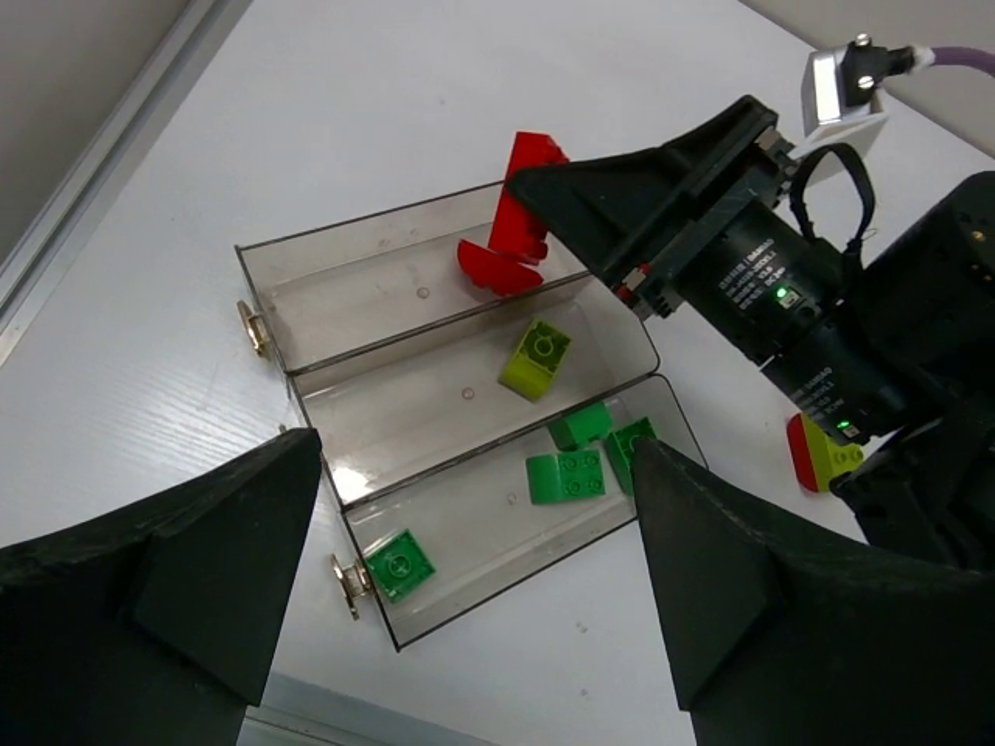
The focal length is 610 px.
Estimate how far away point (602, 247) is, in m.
0.285
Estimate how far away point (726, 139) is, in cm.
25.7
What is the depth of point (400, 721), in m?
0.364
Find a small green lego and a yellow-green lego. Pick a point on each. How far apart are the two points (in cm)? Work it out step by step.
Small green lego: at (530, 372), depth ≈ 41.8 cm
Yellow-green lego: at (834, 459), depth ≈ 45.2 cm
Difference across the image ≈ 23.7 cm
Depth difference = 45.2 − 41.8 = 3.4 cm
Distance = √(difference across the image² + depth difference²) = √(23.7² + 3.4²) = 23.9 cm
